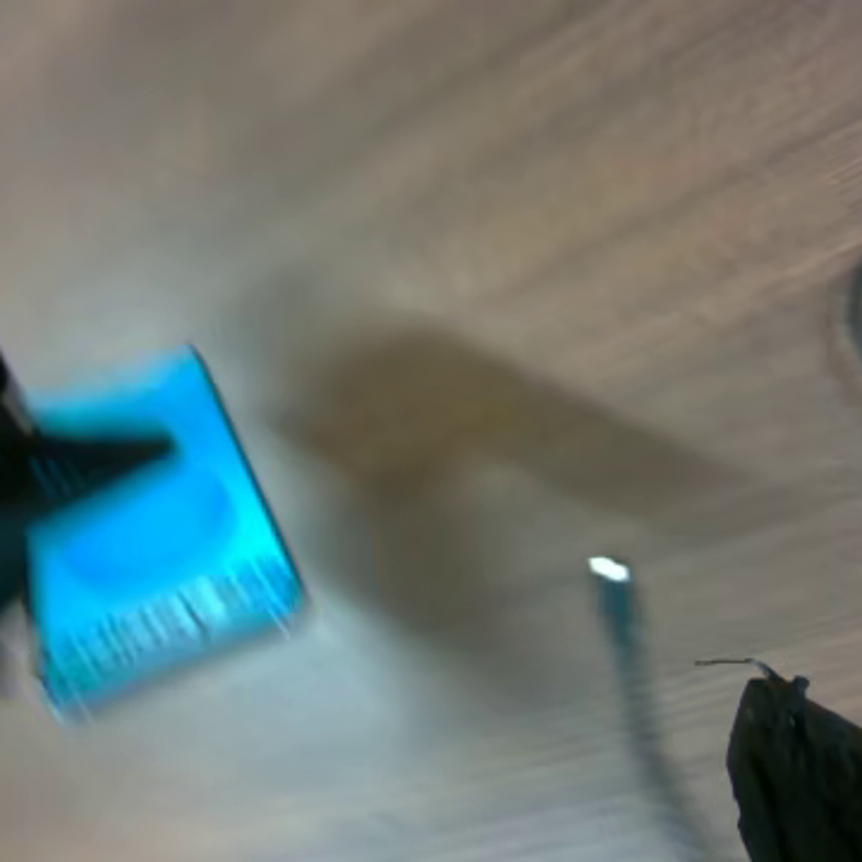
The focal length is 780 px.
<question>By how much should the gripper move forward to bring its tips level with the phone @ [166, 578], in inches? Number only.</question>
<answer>4.0</answer>
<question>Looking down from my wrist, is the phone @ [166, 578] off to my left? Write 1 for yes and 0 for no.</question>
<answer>1</answer>
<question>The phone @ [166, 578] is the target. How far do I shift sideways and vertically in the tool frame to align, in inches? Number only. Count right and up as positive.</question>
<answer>[-2.0, -2.0]</answer>
